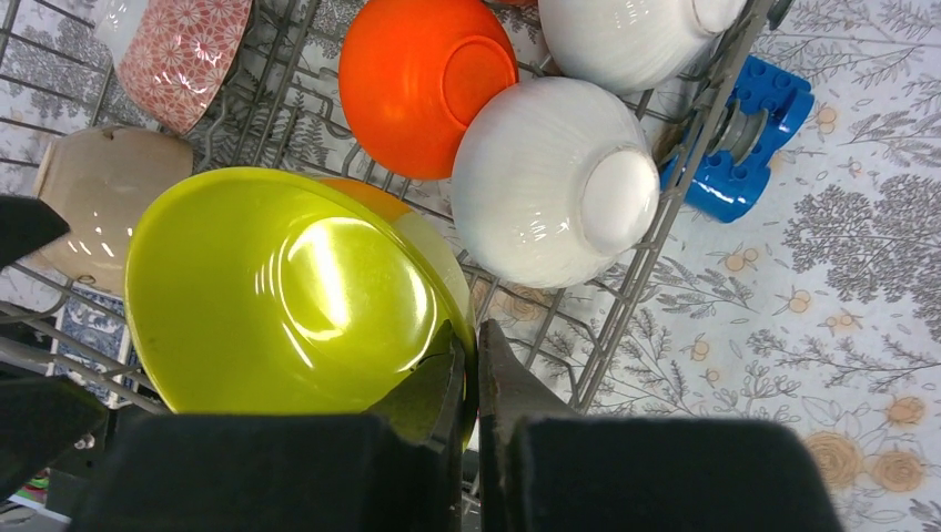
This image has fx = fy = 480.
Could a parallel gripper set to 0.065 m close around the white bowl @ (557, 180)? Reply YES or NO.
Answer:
NO
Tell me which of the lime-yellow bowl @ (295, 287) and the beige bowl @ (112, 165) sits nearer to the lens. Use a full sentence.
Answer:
The nearer to the camera, of the lime-yellow bowl @ (295, 287) and the beige bowl @ (112, 165), is the lime-yellow bowl.
